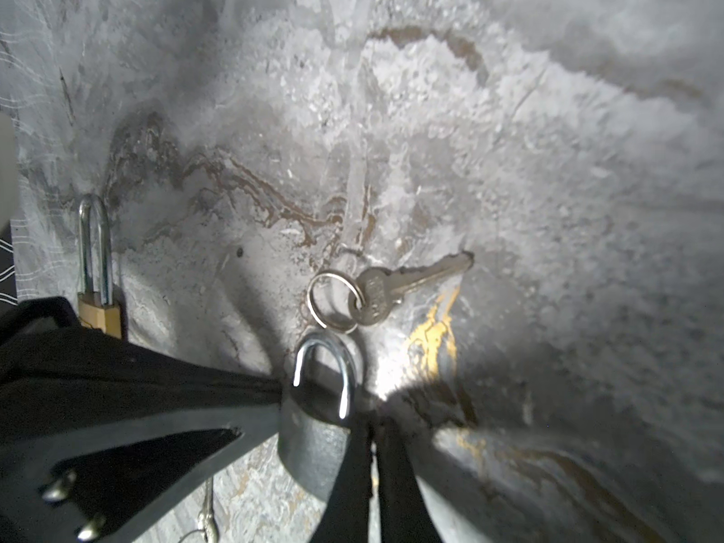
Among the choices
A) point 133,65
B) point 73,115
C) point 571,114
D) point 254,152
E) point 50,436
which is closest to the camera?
point 571,114

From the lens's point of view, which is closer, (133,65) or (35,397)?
(35,397)

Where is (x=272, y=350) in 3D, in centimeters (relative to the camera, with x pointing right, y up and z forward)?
(-3.7, -3.1, 13.0)

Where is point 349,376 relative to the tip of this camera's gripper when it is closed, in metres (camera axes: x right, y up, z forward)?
(-0.007, 0.016, 0.006)

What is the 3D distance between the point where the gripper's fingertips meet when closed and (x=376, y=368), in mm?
19

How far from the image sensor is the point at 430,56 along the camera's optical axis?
78 millimetres

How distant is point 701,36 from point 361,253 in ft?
0.27

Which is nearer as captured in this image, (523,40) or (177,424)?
(523,40)

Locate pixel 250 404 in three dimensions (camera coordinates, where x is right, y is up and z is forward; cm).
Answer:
(-3.9, -4.4, 11.1)

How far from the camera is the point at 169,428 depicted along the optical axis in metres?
0.10

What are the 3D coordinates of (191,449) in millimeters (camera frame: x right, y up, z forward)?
(-63, -62, 117)

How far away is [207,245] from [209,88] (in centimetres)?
6.6

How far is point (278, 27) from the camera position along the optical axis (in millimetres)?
109

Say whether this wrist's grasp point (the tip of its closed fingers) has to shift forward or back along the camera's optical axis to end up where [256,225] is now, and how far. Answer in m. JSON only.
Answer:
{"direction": "forward", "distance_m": 0.032}

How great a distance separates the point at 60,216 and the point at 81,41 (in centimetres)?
15.3

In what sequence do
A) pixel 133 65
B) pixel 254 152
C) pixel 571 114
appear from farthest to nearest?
pixel 133 65 → pixel 254 152 → pixel 571 114

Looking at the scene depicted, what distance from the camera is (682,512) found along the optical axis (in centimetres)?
5.8

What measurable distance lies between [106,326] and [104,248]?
5.0 cm

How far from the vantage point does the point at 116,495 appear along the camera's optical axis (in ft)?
0.36

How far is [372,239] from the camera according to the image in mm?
95

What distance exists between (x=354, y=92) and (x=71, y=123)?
28.7 centimetres

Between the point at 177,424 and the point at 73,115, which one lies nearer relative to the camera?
the point at 177,424

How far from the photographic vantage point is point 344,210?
10.0 cm

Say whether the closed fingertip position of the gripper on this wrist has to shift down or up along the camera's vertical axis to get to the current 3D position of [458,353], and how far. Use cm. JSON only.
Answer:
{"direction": "up", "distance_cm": 2.7}

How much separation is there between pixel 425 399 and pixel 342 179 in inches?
2.71

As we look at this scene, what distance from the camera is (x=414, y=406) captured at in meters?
0.09

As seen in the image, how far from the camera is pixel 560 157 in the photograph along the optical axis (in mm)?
64
